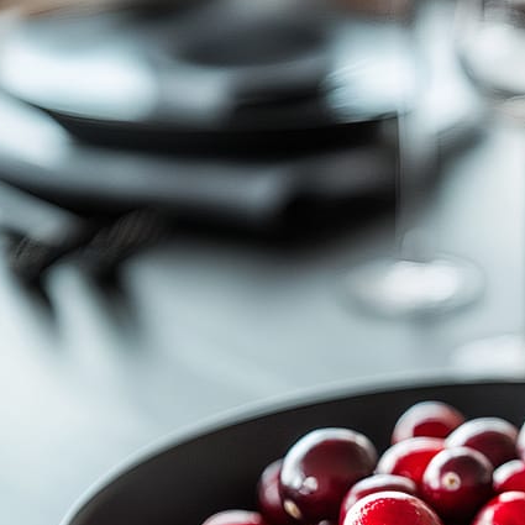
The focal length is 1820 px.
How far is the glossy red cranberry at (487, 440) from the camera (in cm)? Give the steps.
Endpoints: (457, 427), (518, 457)
True span: about 2.6 cm
Span in pixels = sqrt((518 - 457)^2 + (457 - 427)^2) = 68 px
Distance = focal length * true span / span in pixels = 1820 * 2.6 / 68 = 69.6 cm
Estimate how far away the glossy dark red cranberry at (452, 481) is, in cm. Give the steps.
Endpoints: (432, 508), (484, 456)
True span: about 2.7 cm
Span in pixels = sqrt((484 - 432)^2 + (508 - 456)^2) = 74 px
Distance = focal length * true span / span in pixels = 1820 * 2.7 / 74 = 66.4 cm
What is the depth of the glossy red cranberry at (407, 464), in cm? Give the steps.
Endpoints: (378, 472), (444, 442)
True span: about 2.8 cm
Span in pixels = sqrt((444 - 378)^2 + (472 - 442)^2) = 72 px
Distance = focal length * true span / span in pixels = 1820 * 2.8 / 72 = 70.8 cm
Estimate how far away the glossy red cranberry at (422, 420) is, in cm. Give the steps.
Endpoints: (394, 427), (462, 421)
True span: about 2.8 cm
Span in pixels = sqrt((462 - 394)^2 + (427 - 421)^2) = 68 px
Distance = focal length * true span / span in pixels = 1820 * 2.8 / 68 = 74.9 cm
